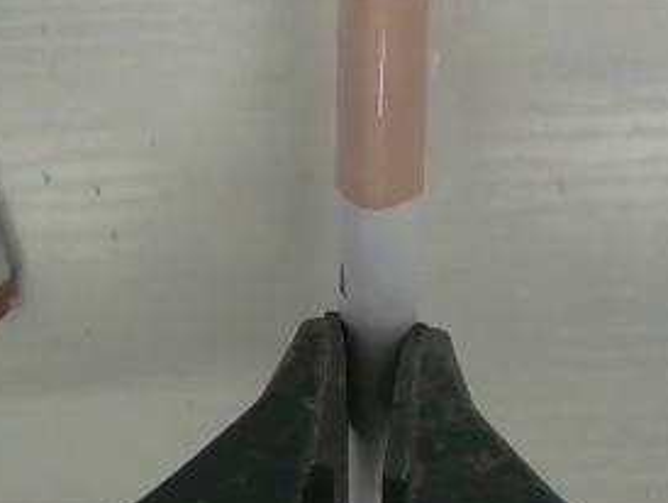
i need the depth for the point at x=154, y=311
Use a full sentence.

The z-distance from the camera to the point at x=154, y=311 is 17.0 cm.

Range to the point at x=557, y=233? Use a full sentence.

The camera sees the point at x=557, y=233 at a depth of 16.5 cm.

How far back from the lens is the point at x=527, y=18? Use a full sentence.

From the look of it, the point at x=527, y=18 is 15.0 cm from the camera.

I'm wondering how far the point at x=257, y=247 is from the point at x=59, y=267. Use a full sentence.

The vector from the point at x=59, y=267 to the point at x=257, y=247 has a length of 3.4 cm.

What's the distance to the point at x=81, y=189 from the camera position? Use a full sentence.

In camera coordinates, the point at x=81, y=189 has a depth of 16.1 cm.

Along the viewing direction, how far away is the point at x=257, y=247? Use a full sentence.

The point at x=257, y=247 has a depth from the camera of 16.5 cm.

